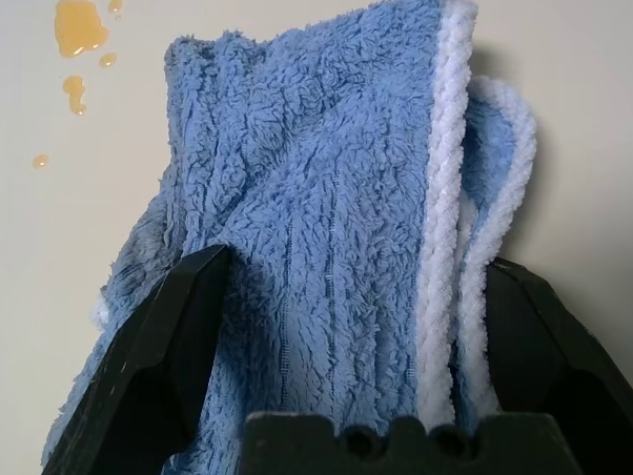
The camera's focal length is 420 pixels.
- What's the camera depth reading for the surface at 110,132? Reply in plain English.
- The camera sees the surface at 110,132 at a depth of 18.7 centimetres.
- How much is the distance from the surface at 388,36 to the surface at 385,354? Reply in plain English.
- Going straight from the surface at 388,36 to the surface at 385,354 covers 8.7 centimetres.
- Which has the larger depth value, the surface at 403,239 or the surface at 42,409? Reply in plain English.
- Between the surface at 403,239 and the surface at 42,409, the one lying at greater depth is the surface at 42,409.
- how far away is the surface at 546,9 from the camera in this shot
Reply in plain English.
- The surface at 546,9 appears at a camera distance of 13.8 centimetres.
